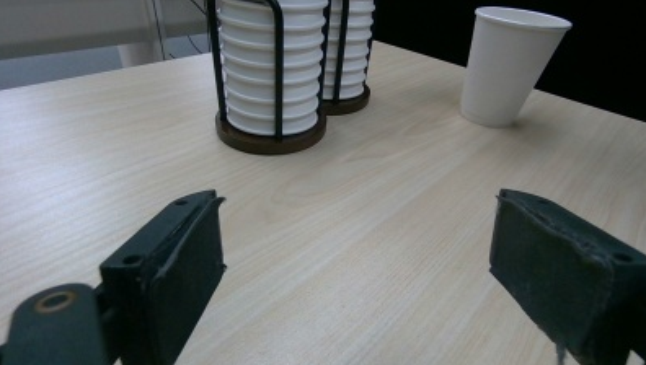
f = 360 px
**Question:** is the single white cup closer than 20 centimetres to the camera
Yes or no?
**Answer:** no

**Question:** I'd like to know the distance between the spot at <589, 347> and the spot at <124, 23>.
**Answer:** 182.2 centimetres

